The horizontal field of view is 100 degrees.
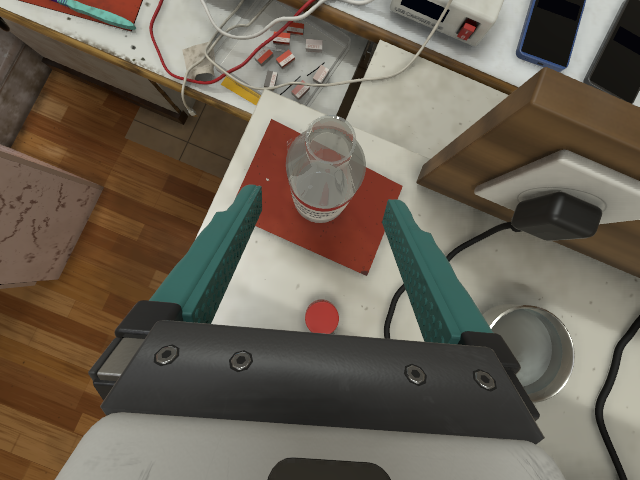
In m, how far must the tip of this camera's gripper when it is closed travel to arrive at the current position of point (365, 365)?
0.120

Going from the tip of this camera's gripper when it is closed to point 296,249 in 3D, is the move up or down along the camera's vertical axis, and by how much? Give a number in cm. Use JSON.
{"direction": "down", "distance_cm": 3.2}

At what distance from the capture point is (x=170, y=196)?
1085mm

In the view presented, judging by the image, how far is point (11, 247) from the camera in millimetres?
834

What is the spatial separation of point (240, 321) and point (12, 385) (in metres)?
1.395

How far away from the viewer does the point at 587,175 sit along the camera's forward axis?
0.521ft

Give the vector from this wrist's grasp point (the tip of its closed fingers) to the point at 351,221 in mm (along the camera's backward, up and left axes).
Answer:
(-108, -3, -30)

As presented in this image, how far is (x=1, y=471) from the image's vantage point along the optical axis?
988mm

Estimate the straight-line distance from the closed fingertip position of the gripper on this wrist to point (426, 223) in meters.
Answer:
0.162

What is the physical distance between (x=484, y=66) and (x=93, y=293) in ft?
4.529

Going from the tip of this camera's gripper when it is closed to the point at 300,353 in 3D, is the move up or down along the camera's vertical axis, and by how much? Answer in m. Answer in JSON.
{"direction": "down", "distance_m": 0.047}

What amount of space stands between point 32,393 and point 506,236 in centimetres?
159.3

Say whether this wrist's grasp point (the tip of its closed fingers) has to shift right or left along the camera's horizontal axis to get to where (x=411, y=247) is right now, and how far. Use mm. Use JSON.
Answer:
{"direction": "right", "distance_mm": 39}

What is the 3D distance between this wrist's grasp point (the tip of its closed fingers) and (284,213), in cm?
11.3

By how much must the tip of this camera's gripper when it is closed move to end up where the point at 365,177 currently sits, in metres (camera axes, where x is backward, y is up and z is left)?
(-0.112, 0.043, -0.045)

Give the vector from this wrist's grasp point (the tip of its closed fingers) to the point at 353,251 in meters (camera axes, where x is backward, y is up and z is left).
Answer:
(-0.106, -0.034, -0.032)

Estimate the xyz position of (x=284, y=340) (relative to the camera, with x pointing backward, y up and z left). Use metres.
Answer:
(-0.061, -0.023, 0.008)

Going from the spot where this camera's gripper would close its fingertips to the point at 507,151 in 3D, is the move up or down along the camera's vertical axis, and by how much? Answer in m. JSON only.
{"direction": "up", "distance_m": 0.038}

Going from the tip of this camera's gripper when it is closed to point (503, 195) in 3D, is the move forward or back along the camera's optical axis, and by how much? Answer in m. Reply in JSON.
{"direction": "forward", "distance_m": 0.052}

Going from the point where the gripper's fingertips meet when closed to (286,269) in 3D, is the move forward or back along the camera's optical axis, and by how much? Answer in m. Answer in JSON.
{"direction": "forward", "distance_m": 0.108}
